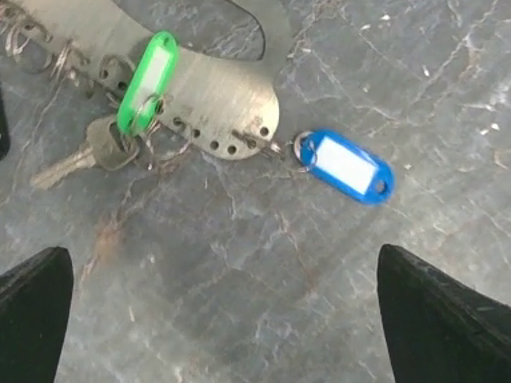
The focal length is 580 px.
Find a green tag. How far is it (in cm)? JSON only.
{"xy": [159, 59], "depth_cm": 25.3}
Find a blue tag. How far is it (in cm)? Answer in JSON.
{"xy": [335, 159], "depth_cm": 27.1}
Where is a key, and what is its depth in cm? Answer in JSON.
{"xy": [104, 152], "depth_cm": 26.8}
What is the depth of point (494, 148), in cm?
27.9
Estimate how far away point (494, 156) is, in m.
0.28
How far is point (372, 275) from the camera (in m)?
0.28
